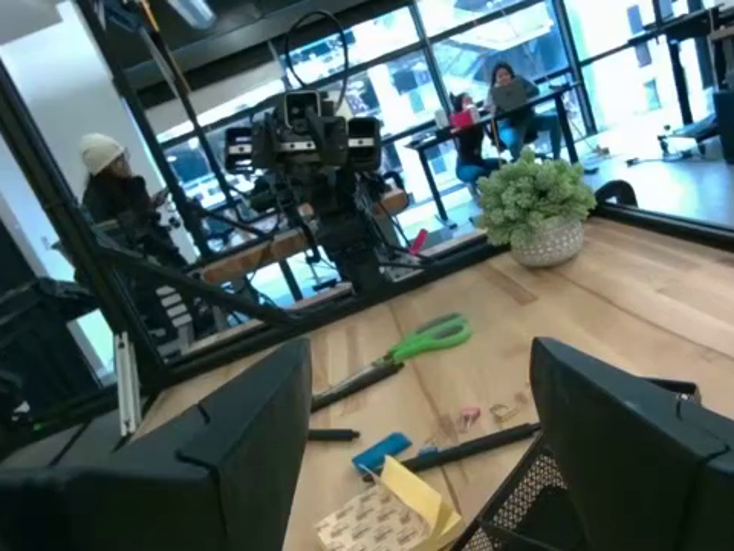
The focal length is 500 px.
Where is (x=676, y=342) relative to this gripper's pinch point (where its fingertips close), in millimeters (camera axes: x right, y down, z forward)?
(241, 37, 291)

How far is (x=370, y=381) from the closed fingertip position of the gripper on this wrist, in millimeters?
436

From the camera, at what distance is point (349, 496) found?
14.94 inches

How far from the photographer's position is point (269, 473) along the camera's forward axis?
0.076 meters

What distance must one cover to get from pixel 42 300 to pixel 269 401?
893mm

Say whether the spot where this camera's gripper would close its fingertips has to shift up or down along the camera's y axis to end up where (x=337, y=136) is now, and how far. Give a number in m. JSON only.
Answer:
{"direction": "up", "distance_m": 0.175}

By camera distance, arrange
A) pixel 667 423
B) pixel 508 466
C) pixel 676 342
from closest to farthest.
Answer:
pixel 667 423
pixel 508 466
pixel 676 342

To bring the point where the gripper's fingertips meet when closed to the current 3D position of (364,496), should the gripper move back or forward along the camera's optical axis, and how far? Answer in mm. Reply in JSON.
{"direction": "forward", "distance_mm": 261}

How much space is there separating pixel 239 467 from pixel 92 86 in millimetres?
4336

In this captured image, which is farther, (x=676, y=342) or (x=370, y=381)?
(x=370, y=381)

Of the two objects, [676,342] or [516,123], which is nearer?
[676,342]

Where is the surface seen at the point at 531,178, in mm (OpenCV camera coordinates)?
(207, -122, 618)

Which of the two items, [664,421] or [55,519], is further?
[664,421]

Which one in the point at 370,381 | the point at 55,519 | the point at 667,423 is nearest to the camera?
the point at 55,519

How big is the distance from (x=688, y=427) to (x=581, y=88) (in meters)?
4.700

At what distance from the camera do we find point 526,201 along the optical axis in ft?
1.998

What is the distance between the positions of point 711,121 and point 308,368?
474.2 cm

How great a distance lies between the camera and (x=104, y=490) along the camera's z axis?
37mm

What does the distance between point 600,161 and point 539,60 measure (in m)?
1.014

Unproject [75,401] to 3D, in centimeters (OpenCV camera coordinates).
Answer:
(-47.8, 20.7, 83.3)

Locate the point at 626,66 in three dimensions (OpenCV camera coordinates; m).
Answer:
(2.154, -1.733, 4.024)

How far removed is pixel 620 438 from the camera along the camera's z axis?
0.240 feet

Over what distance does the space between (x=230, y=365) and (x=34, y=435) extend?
0.332 meters

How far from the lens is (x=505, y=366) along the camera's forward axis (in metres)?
0.463

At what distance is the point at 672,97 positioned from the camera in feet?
13.316

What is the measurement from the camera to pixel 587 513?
0.272ft

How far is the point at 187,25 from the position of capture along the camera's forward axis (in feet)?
14.542
